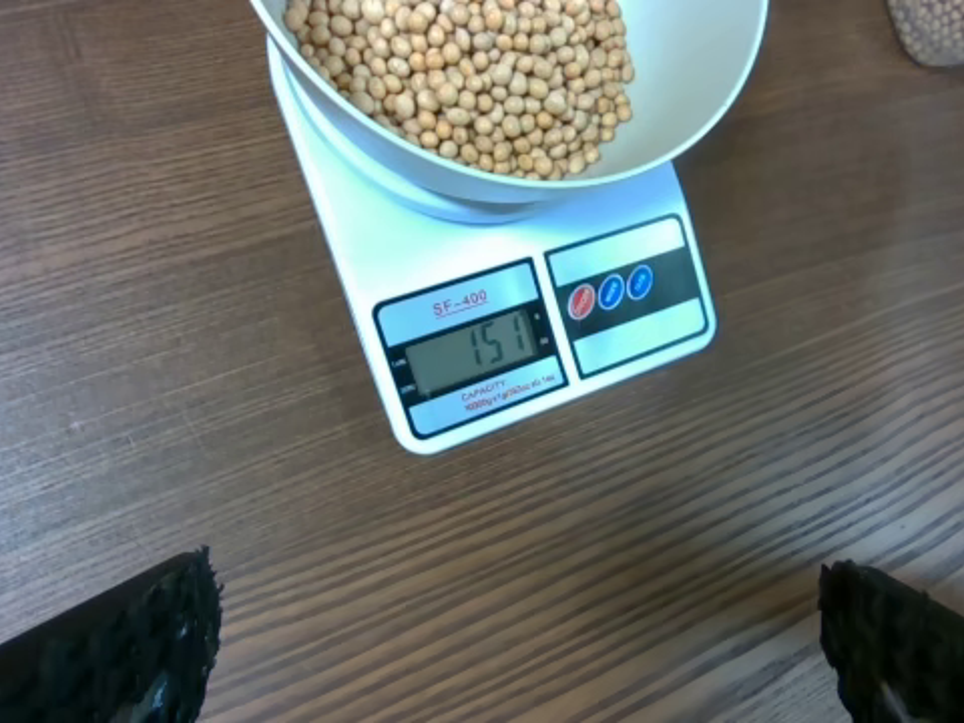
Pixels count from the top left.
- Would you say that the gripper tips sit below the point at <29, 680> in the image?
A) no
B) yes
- A
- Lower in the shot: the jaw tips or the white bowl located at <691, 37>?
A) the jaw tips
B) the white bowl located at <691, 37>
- A
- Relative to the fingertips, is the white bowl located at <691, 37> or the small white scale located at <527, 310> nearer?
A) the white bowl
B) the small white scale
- B
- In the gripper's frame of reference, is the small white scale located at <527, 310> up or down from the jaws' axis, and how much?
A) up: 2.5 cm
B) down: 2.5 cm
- B
